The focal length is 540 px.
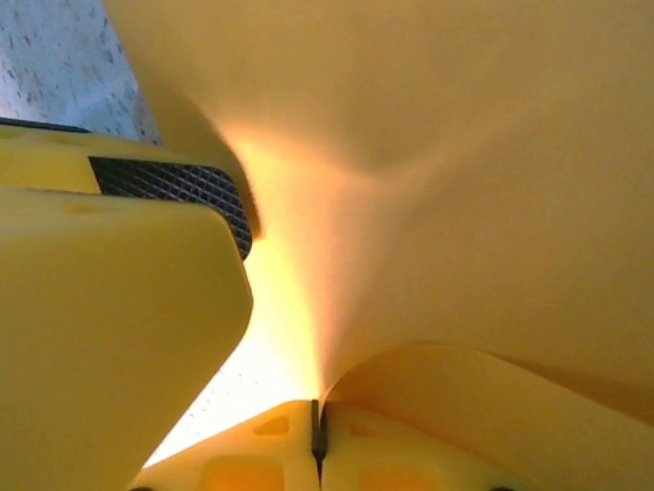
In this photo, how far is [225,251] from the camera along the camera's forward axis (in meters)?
0.058

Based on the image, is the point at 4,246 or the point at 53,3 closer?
the point at 4,246

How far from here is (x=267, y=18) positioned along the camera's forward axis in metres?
0.065

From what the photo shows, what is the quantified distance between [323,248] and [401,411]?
0.091ft

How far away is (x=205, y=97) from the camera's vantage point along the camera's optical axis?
0.263ft

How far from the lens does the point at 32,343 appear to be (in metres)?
0.041

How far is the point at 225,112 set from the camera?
0.079m

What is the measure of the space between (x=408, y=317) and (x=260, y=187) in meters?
0.029

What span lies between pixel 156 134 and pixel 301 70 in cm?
4.0

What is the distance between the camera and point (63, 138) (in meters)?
0.087

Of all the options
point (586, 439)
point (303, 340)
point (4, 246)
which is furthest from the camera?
point (303, 340)

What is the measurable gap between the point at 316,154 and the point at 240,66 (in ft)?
0.054

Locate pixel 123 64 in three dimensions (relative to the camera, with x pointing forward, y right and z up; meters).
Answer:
(0.091, -0.036, 0.032)

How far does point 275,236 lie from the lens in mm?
85

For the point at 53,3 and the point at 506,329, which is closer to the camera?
the point at 506,329

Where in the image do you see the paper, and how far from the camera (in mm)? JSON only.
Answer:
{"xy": [489, 104], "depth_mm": 52}

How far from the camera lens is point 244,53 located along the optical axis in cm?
7.1

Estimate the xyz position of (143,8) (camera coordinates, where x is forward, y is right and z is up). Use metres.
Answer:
(0.080, -0.028, 0.037)
